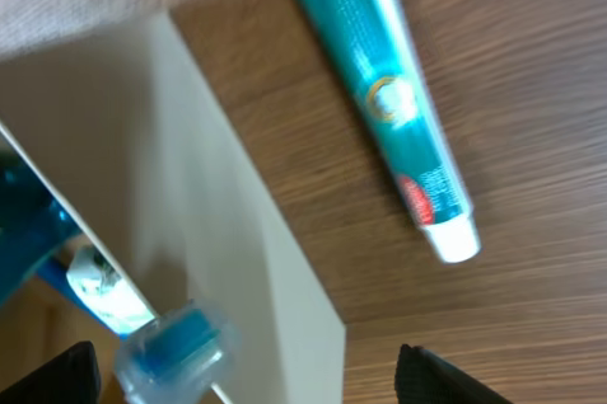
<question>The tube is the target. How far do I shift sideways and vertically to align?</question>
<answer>3.3cm right; 7.5cm up</answer>
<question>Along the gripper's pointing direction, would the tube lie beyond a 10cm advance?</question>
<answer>no</answer>
